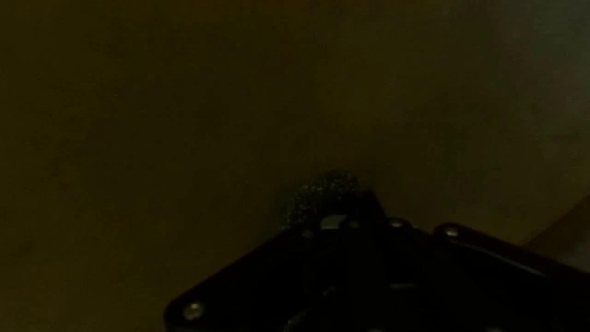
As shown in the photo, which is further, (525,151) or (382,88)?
(525,151)

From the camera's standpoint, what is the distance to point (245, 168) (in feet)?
0.571

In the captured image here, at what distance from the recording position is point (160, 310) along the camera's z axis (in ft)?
0.584

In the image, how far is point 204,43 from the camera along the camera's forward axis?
15.5 centimetres

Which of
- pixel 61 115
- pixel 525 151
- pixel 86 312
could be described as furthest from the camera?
pixel 525 151

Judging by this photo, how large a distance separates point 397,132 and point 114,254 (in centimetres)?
16.1

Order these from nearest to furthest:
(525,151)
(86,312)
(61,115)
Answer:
(61,115)
(86,312)
(525,151)

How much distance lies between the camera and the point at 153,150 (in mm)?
160

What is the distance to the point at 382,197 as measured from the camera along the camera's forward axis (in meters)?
0.196

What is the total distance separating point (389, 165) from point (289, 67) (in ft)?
0.256

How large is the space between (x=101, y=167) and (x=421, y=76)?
0.550 feet

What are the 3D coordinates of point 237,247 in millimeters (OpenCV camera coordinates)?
(-31, 43, 180)

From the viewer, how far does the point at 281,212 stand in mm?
182

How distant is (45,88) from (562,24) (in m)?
0.275

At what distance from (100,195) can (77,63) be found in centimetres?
5.9

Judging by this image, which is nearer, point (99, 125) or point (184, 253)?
point (99, 125)

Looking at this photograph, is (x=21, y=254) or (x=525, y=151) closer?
(x=21, y=254)

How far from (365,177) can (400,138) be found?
0.030 m

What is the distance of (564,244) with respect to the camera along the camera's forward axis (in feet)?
0.765

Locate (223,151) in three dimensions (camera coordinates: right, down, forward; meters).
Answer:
(-0.037, -0.008, 0.169)

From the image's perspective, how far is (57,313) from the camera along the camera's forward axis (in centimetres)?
16.7

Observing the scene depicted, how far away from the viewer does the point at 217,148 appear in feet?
0.552

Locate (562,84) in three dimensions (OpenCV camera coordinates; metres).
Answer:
(0.164, -0.051, 0.209)
